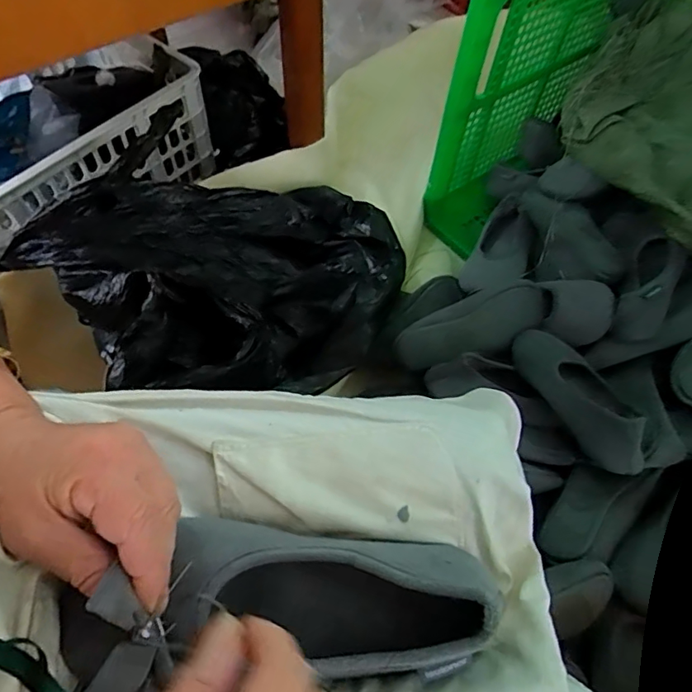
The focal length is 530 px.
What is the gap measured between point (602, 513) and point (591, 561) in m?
0.065

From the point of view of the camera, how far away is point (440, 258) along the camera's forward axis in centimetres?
98.1

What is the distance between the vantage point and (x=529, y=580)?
1.154 feet

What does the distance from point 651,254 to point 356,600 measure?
70.2 centimetres

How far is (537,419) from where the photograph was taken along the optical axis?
0.739 metres

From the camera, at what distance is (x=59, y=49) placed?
50.8 centimetres

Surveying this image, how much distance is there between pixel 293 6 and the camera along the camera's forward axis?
0.660 metres

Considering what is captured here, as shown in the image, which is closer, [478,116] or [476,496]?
[476,496]

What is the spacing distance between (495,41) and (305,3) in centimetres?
28.2

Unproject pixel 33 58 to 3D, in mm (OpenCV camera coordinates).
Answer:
(-296, -273, 500)

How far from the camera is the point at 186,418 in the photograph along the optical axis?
0.360 metres

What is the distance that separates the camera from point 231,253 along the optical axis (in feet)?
2.432

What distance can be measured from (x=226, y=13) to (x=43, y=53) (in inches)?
39.35

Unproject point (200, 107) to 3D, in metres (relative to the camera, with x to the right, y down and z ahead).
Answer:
(-0.244, -0.399, 0.882)

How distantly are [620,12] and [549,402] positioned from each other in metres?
0.682

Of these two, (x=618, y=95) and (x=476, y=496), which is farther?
(x=618, y=95)

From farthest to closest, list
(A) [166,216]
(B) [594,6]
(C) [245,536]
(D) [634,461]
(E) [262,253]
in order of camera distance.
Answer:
(B) [594,6]
(E) [262,253]
(A) [166,216]
(D) [634,461]
(C) [245,536]

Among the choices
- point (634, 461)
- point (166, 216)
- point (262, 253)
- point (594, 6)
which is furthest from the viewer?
point (594, 6)

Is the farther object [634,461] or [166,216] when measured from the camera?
[166,216]

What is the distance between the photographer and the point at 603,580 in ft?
1.927

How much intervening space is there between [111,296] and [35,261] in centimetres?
15.9

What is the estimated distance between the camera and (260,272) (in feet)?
2.506

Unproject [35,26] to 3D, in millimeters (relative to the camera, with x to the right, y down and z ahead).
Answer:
(-287, -295, 487)
